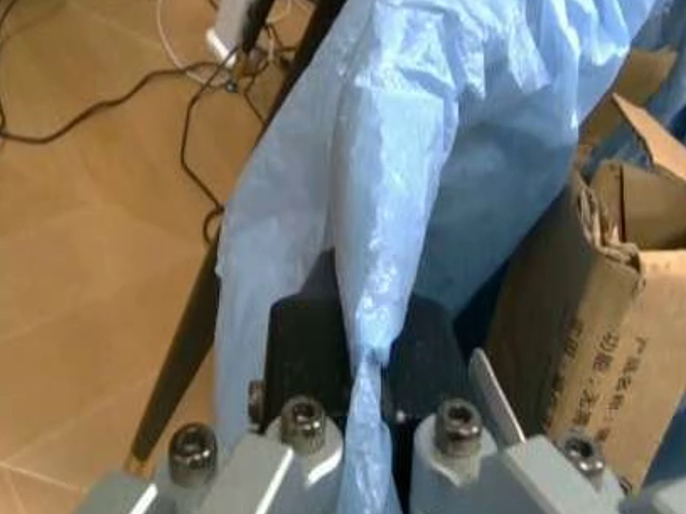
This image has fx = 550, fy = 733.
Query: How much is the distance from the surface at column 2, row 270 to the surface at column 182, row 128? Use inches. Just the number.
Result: 17.1
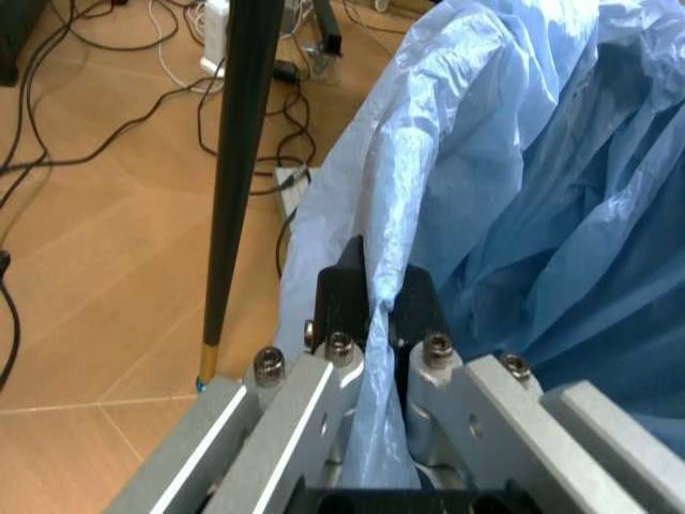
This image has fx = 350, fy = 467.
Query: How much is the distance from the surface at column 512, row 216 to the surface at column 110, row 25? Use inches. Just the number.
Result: 53.6
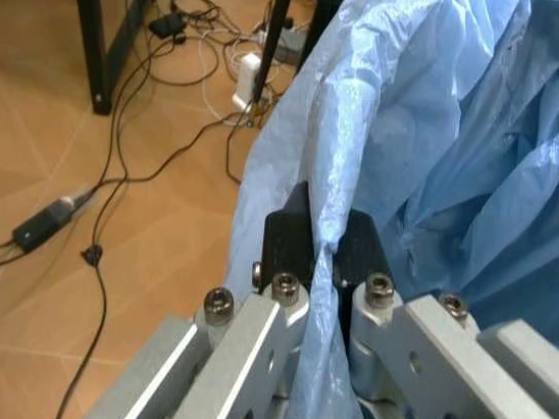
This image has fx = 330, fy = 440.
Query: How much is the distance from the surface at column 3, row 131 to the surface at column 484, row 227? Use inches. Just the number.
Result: 52.0
